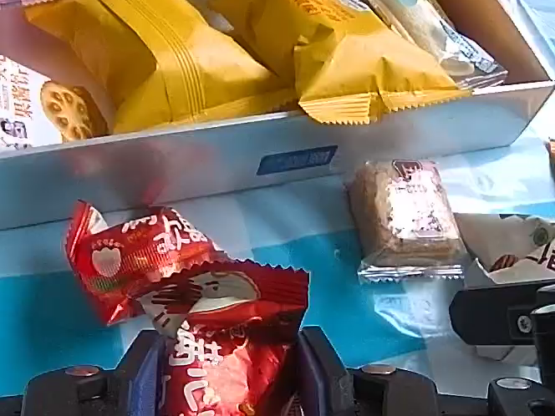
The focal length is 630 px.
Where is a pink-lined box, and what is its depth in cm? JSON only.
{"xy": [171, 164], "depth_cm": 22.4}
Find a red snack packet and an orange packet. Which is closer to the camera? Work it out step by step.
Red snack packet: pixel (119, 262), depth: about 19.8 cm
Orange packet: pixel (352, 69), depth: about 22.3 cm
Comparison: 19.8 < 22.3
Closer to the camera: red snack packet
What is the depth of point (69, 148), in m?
0.201
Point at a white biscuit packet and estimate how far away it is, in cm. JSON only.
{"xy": [4, 104], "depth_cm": 21.4}
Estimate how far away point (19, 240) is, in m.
0.230
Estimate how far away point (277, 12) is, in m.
0.254
